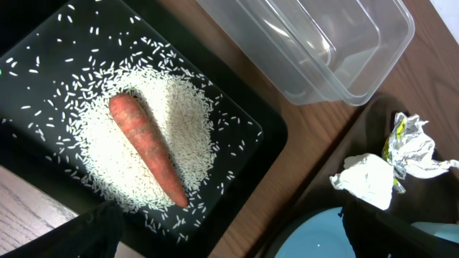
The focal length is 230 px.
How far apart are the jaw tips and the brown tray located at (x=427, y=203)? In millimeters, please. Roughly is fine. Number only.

440

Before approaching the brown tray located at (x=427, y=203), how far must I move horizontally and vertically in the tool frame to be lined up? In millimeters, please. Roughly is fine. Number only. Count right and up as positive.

(323, -204)

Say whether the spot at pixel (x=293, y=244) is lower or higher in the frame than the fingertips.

lower

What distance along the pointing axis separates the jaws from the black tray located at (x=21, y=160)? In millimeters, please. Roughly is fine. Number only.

95

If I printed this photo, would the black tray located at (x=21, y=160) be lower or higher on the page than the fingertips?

higher

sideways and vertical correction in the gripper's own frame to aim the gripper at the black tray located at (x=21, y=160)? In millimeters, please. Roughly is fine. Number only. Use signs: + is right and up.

(-180, -39)

